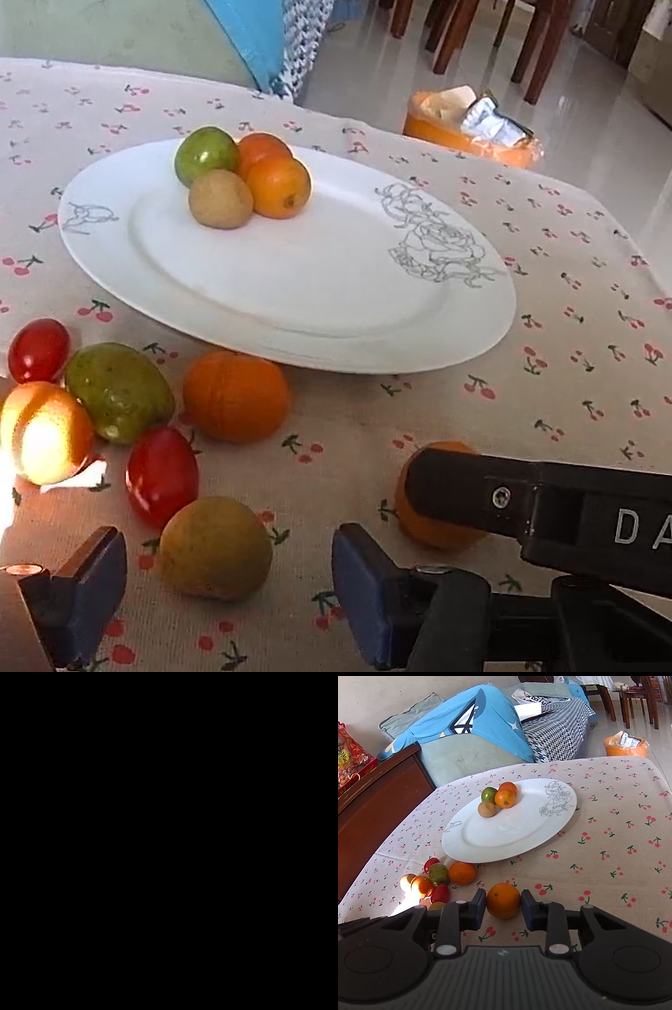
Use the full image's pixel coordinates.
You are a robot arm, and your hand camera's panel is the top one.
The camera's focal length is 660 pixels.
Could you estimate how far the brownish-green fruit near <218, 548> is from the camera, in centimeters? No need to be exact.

16 cm from the camera.

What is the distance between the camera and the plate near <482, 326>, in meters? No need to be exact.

I'd estimate 0.27 m.

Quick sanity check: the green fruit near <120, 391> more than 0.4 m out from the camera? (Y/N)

N

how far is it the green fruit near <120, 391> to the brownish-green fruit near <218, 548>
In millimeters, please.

59 mm

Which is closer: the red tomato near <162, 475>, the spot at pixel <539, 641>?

The nearer one is the spot at pixel <539, 641>.

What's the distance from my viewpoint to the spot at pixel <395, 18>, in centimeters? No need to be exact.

I'd say 246 cm.

